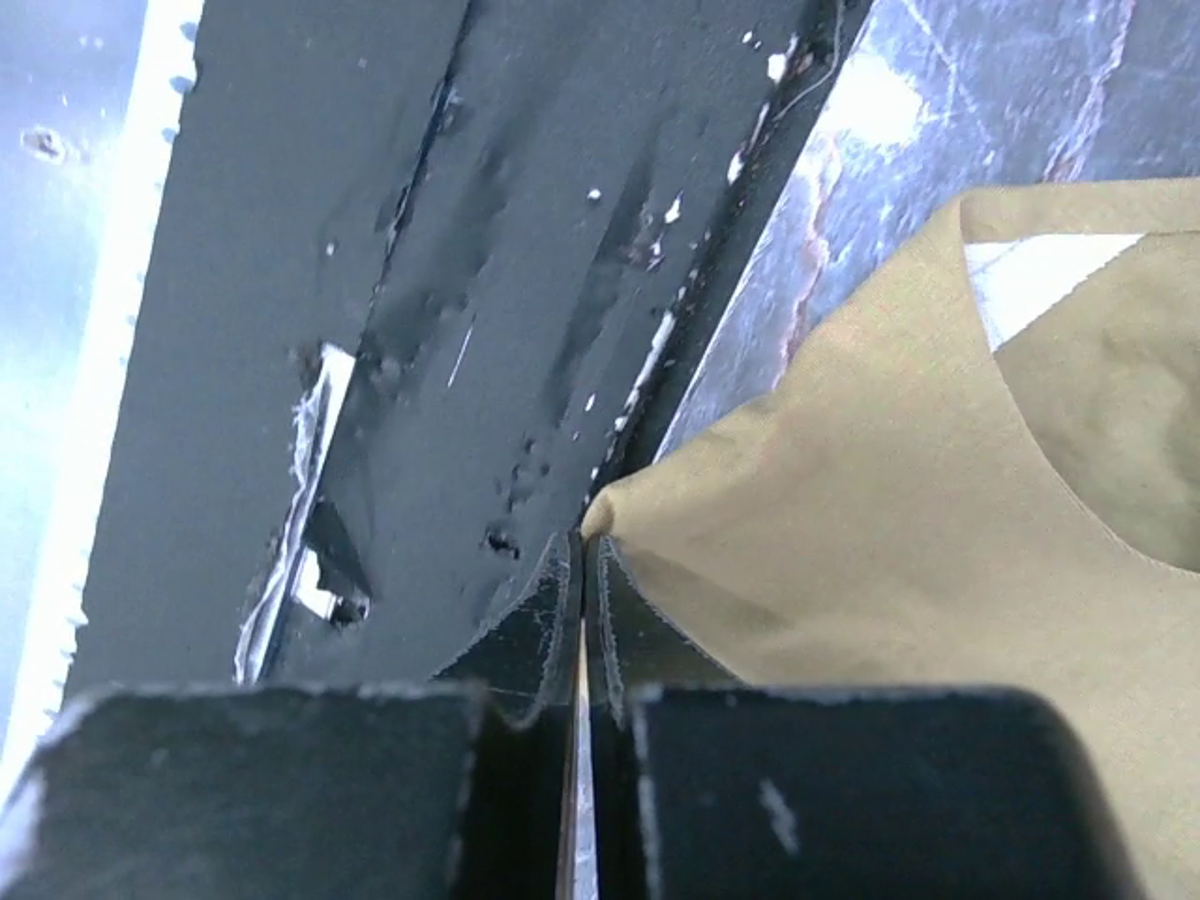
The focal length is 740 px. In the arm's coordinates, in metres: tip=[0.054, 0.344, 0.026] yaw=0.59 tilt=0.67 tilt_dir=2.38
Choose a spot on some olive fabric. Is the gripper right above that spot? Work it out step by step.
Olive fabric: pixel (940, 510)
Where the gripper would land: (599, 530)
Gap right in the picture ≈ 0.067 m
Gap up in the picture ≈ 0.012 m
Picture right, in the arm's axes = (cos(yaw), sin(yaw)) = (cos(0.59), sin(0.59)) = (0.831, 0.556)
Picture up, in the arm's axes = (-sin(yaw), cos(yaw)) = (-0.556, 0.831)
Move = gap right × picture right + gap up × picture up = 0.067 × (0.831, 0.556) + 0.012 × (-0.556, 0.831) = (0.049, 0.047) m
Target = tip + move = (0.054, 0.344) + (0.049, 0.047) = (0.103, 0.391) m
Distance to move = √(0.049² + 0.047²) = 0.068 m
Lined up (within 0.02 m)? 0.068 ≥ 0.02, so no
